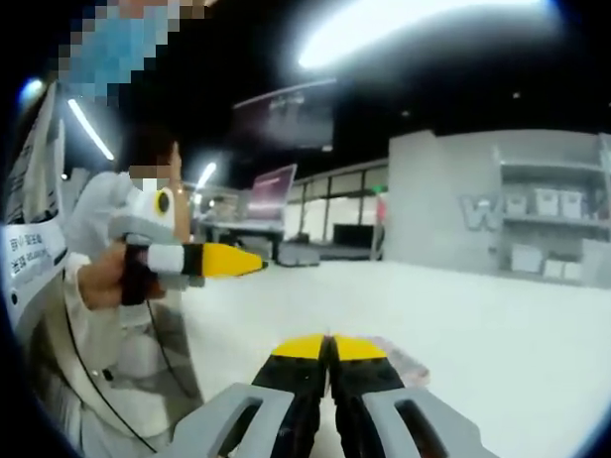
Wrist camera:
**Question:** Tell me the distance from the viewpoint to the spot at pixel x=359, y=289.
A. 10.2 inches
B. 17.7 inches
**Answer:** B.

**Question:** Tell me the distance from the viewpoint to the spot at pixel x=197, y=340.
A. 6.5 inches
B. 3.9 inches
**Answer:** A.

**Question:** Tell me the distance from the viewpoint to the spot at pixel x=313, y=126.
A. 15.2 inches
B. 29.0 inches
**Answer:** B.

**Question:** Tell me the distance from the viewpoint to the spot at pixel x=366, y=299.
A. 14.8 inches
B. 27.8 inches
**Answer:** A.

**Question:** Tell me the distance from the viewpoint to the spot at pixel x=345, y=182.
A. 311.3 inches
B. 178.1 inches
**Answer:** B.

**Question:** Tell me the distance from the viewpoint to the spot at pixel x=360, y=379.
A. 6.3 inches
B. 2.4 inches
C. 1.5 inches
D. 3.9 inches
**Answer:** B.

